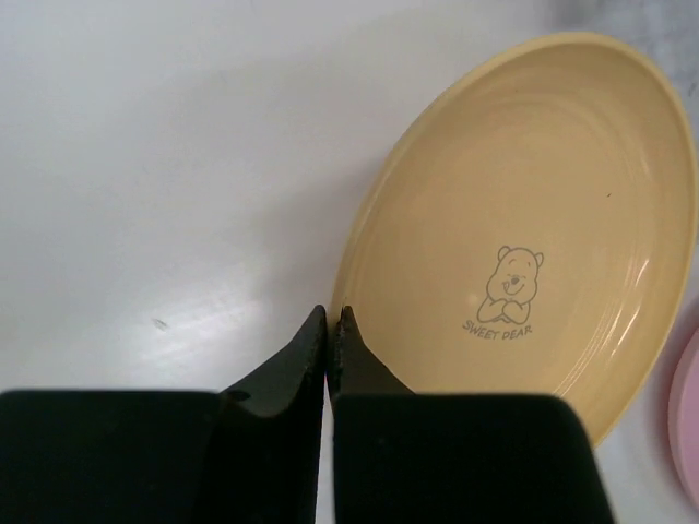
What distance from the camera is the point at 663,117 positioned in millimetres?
169

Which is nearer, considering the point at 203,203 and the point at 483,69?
the point at 483,69

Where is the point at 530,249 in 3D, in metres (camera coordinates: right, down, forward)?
(0.076, -0.007, 0.180)

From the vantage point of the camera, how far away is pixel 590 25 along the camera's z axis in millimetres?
275

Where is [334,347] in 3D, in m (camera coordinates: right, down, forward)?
(-0.004, 0.020, 0.107)

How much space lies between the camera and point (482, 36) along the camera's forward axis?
0.27 m

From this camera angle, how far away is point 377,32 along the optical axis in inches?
10.17

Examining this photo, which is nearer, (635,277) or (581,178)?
(581,178)

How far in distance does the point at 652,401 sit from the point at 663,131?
0.20 m

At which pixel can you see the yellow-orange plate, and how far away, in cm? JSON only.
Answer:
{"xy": [546, 218], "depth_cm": 17.8}

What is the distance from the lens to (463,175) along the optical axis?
0.514 ft

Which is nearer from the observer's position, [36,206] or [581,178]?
[581,178]

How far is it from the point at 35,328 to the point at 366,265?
20.3 centimetres

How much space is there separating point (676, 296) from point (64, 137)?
0.33 metres

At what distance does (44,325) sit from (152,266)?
0.07 metres

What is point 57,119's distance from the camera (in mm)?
235

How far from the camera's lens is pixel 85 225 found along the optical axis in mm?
238

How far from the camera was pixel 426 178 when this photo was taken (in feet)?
0.49
